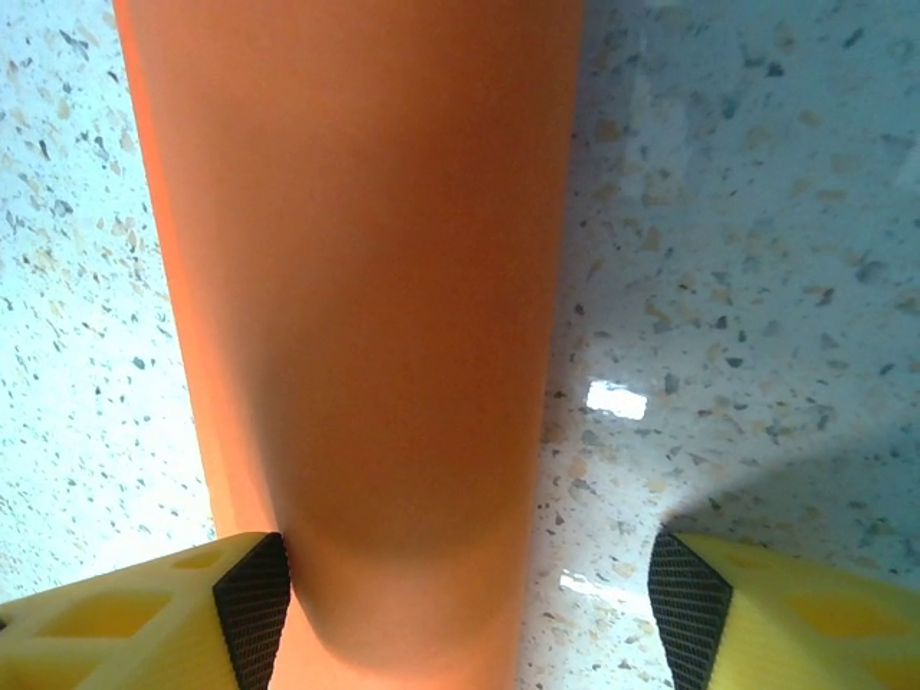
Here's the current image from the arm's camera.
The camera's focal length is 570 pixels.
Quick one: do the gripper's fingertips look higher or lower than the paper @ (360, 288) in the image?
Lower.
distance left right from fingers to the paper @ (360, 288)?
Left by 13 millimeters.
